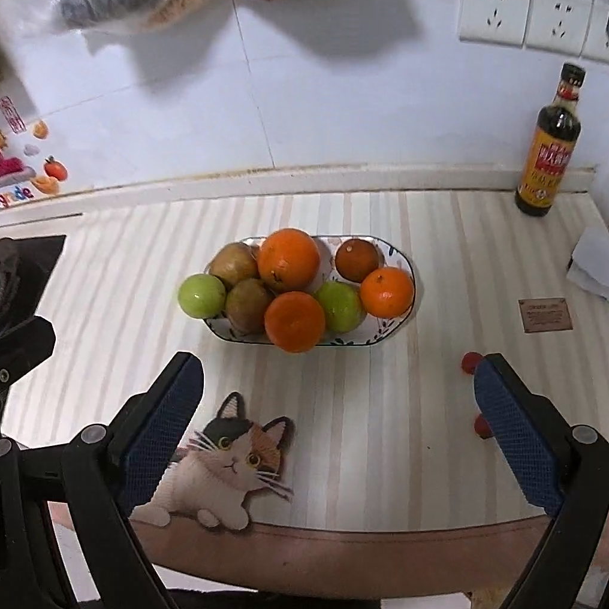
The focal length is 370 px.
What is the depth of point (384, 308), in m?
0.41
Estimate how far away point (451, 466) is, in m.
0.34
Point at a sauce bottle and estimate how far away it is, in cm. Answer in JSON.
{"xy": [550, 151], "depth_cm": 42.9}
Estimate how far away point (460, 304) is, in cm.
45.4
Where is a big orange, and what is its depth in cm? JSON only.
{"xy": [289, 259], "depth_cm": 42.6}
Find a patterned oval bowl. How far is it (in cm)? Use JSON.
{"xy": [398, 323], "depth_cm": 41.7}
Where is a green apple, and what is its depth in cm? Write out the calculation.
Location: (202, 295)
Edges: (198, 319), (205, 273)
Apparent size = √((205 - 198)² + (319 - 273)²) = 47 px
Physical size ≈ 5.5 cm
Depth = focal length · physical size / apparent size = 370 · 5.5 / 47 = 43.3 cm
